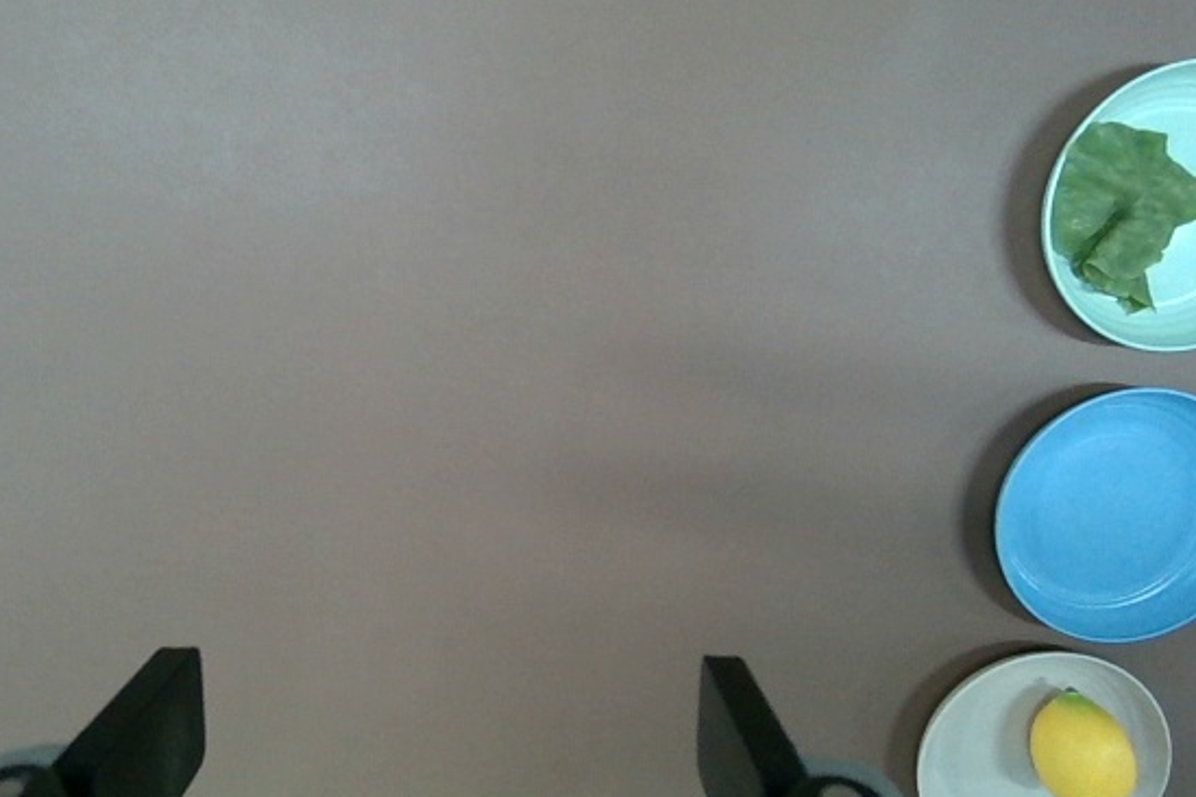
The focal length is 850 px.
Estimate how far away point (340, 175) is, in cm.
59.4
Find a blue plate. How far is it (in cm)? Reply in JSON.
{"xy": [1096, 504], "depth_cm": 63.2}
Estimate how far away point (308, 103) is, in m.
0.584
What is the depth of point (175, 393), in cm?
62.1
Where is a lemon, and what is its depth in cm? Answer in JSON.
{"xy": [1081, 750], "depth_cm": 62.3}
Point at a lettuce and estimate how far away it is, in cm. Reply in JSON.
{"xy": [1120, 205], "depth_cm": 57.5}
